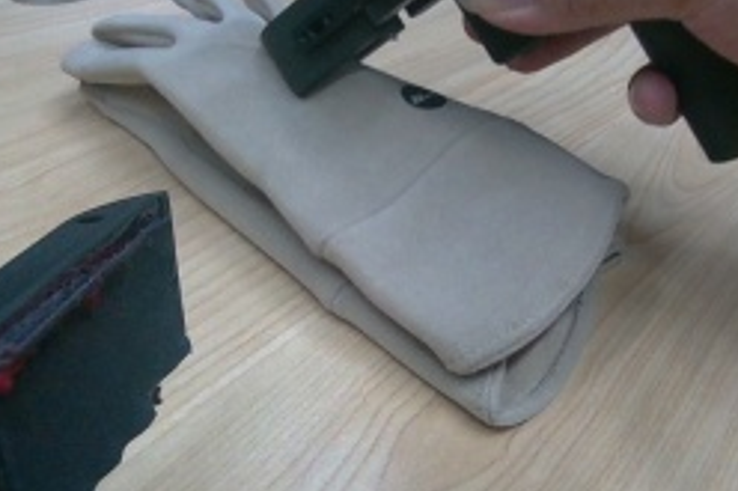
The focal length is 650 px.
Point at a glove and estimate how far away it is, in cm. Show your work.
Position in the image: (427, 212)
Opposite edges: (283, 263), (409, 86)
Size in pixels = √((409 − 283)² + (263 − 86)²) = 217 px
Physical size ≈ 6.8 cm
Depth = focal length × physical size ÷ size in pixels = 650 × 6.8 ÷ 217 = 20.4 cm
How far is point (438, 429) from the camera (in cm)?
15.6
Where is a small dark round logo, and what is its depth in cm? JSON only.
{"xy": [421, 99], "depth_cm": 20.5}
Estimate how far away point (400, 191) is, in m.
0.191
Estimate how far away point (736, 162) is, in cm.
27.5
